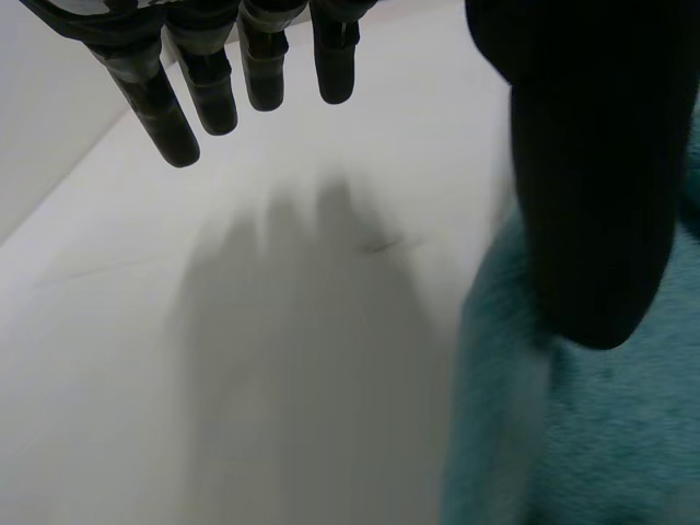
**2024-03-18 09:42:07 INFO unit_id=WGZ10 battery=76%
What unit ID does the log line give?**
WGZ10

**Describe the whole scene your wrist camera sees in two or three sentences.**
Dark robotic fingers reach in from the top of the view, with a large black digit close to the camera on the right. Below them is a plain whitish surface with a soft shadow of the hand on it. A teal, fuzzy cloth fills the lower right.

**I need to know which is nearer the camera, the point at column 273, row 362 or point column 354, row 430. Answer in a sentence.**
Between the point at column 273, row 362 and point column 354, row 430, the one that comes first in depth is point column 354, row 430.

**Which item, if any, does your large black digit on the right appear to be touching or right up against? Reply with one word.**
Cloth

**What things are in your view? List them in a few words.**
Black robotic fingers, teal cloth, white surface, shadow

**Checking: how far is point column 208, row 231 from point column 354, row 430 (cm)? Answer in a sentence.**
The real-world distance between point column 208, row 231 and point column 354, row 430 is approximately 14.0 centimetres.

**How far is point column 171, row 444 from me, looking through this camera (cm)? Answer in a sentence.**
Seen from the camera, point column 171, row 444 lies at a depth of 14.6 centimetres.

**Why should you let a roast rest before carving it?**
Resting lets the juices settle back into the meat, so less runs out when it is cut.

